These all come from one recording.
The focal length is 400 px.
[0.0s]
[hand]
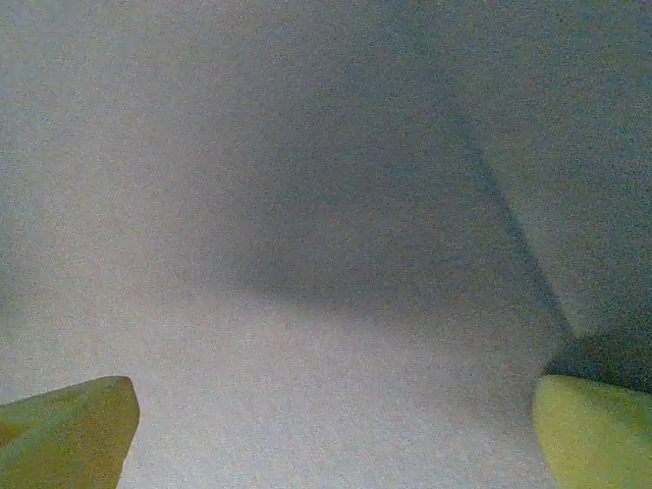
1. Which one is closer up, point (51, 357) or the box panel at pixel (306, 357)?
box panel at pixel (306, 357)
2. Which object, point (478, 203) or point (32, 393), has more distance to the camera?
point (32, 393)
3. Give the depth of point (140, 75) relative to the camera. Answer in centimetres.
13.2
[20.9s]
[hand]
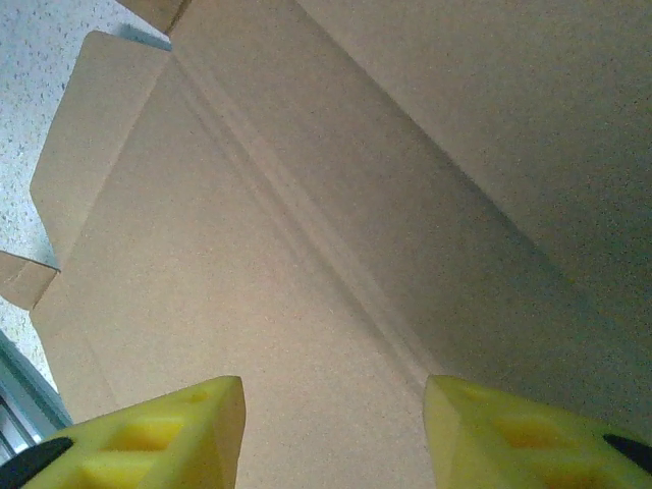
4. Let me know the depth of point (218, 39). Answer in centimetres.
16.4
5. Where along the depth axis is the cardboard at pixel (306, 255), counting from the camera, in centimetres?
14.5
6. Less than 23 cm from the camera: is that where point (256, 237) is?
yes
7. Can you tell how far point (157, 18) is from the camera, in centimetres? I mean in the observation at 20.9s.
17.6
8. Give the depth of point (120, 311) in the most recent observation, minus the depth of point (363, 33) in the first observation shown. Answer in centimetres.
11.2
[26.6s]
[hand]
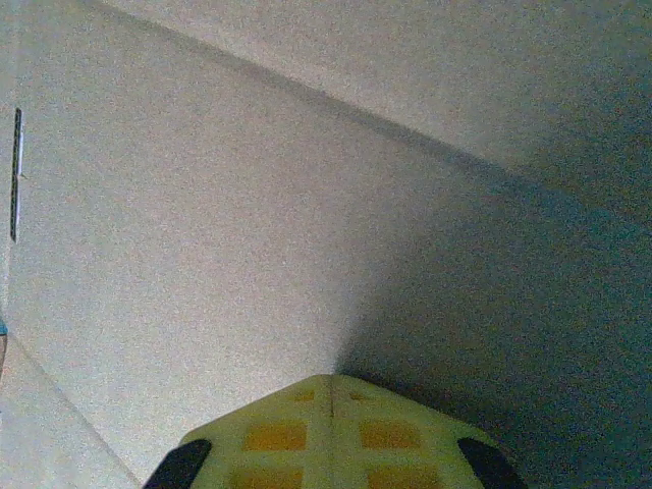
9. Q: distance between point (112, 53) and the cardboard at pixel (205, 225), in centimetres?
6.3
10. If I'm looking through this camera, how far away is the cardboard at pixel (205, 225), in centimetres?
11.3
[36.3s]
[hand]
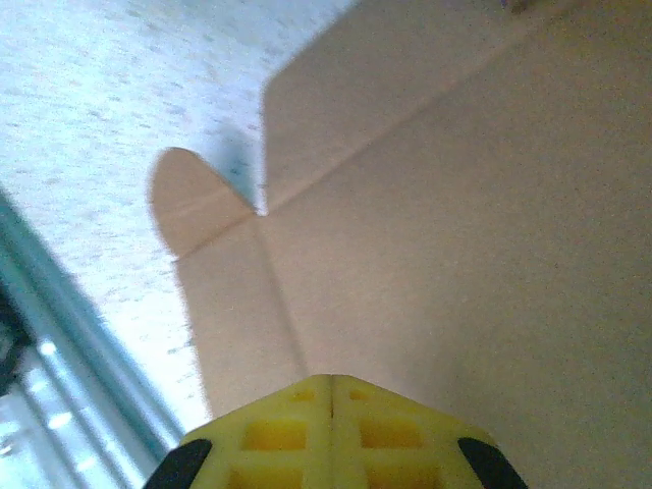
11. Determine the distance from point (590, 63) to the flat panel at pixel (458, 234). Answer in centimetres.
6.0
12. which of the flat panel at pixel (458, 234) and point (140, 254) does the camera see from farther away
point (140, 254)
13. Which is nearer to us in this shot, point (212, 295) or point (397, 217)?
point (397, 217)
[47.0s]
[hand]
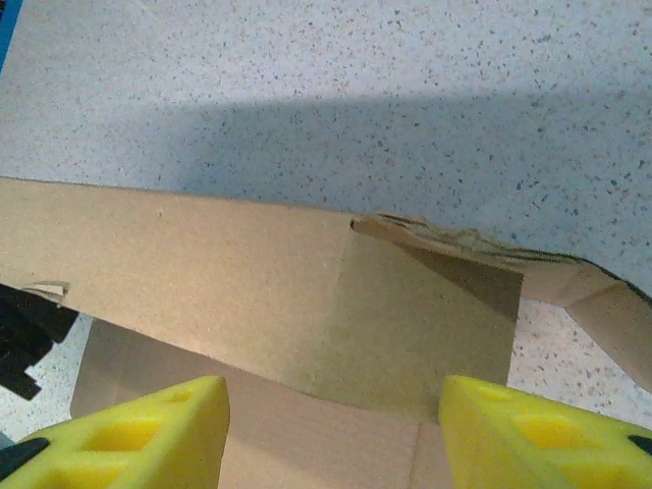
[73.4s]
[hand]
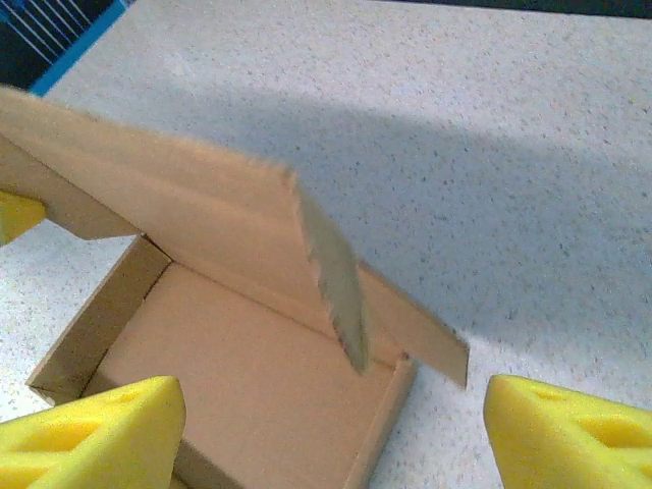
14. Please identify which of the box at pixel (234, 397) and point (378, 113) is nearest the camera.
box at pixel (234, 397)
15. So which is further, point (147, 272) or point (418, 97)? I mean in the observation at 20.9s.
point (147, 272)
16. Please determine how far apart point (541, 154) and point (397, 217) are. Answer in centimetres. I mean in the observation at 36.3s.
4.7
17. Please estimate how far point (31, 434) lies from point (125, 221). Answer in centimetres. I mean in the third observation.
15.3
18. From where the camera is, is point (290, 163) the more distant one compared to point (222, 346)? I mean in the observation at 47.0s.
yes
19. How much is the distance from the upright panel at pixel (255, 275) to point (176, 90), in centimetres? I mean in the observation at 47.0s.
34.3
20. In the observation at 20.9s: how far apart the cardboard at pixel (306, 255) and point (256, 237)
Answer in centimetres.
2.5
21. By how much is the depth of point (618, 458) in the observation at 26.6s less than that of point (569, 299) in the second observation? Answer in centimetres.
3.3
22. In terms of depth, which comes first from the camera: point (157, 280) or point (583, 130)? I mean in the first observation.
point (583, 130)
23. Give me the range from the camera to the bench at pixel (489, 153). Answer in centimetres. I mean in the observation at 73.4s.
37.5
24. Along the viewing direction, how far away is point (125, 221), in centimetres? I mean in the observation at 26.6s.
13.2
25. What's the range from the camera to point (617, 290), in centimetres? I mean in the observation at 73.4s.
29.1
